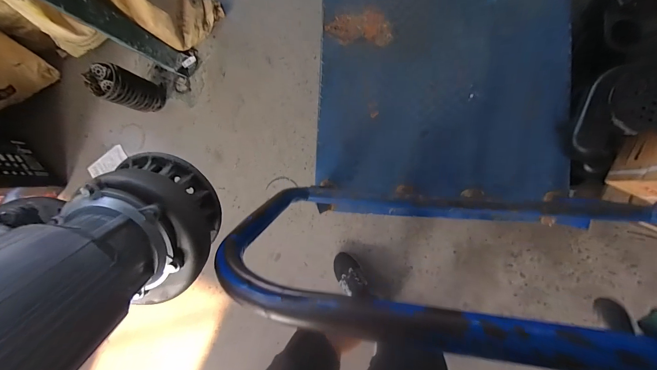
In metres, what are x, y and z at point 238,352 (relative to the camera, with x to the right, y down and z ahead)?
(-0.416, 0.772, 1.330)

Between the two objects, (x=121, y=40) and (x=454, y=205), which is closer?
(x=454, y=205)

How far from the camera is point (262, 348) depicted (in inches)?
52.27

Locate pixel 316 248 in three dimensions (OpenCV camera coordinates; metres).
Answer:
(-0.049, 0.263, 1.199)

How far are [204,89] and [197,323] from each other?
50.97 inches

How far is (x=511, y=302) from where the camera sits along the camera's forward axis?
1.075 meters

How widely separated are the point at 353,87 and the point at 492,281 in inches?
34.95

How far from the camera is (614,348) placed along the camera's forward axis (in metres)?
0.212

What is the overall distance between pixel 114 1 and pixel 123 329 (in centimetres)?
146.9

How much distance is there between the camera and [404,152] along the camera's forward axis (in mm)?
893

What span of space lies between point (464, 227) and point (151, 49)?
1.403 m

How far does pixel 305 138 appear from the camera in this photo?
1.219 m

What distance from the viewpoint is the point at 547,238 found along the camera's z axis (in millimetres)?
1063

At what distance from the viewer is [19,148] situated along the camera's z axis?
1337 mm

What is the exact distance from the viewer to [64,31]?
117.1 cm

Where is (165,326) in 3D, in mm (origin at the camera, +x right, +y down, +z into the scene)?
(-892, 773, 1578)

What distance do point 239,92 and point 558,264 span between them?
1436 mm

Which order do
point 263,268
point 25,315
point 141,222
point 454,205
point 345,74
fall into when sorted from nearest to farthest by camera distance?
1. point 25,315
2. point 141,222
3. point 454,205
4. point 345,74
5. point 263,268

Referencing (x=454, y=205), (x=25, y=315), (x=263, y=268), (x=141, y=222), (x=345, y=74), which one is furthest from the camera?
(x=263, y=268)

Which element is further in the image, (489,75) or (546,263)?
(546,263)

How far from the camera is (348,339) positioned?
2.510 ft

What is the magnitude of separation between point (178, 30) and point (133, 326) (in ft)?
4.785

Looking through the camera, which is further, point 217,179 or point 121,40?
point 217,179
